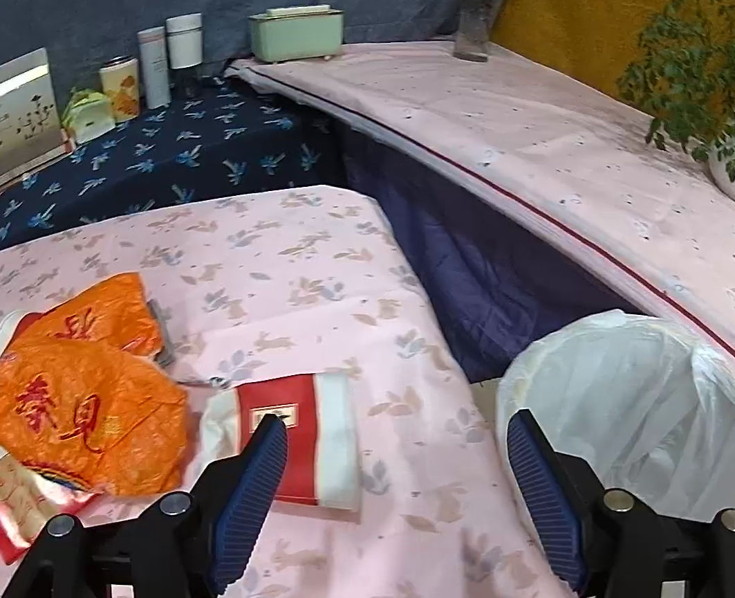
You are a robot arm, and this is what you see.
Prompt: From the camera, how far is the spot at 426,318, in inches? Leave out the unit.
Response: 12.9

Prompt: Which is the more distant of the spot at 185,78 and the spot at 485,560?
Response: spot at 185,78

Prompt: How much greater is the camera distance to the spot at 650,73 than to the spot at 47,277, in inches? Leave out the unit.
Response: 6.3

Prompt: How far off is the spot at 66,227 from whoever took this picture, in inches? Leave out the unit.
Response: 20.8

Prompt: Range to the spot at 88,382, in inches? Leave out the unit.
Response: 8.3

Prompt: How far are the spot at 47,277 and the spot at 185,78 from each other, in inches? Leave out the unit.
Response: 28.0

